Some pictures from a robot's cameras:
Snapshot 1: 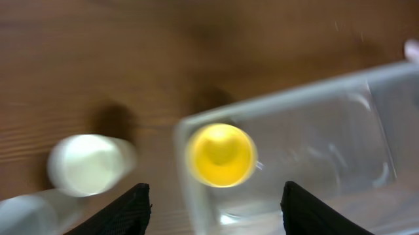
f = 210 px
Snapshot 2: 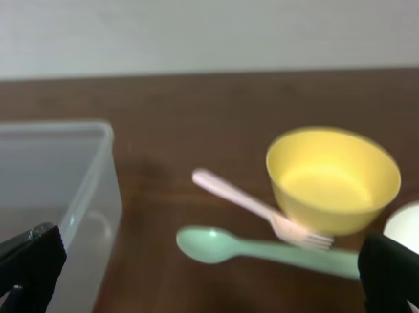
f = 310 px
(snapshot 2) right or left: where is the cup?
Right.
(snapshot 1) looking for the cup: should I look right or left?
Left.
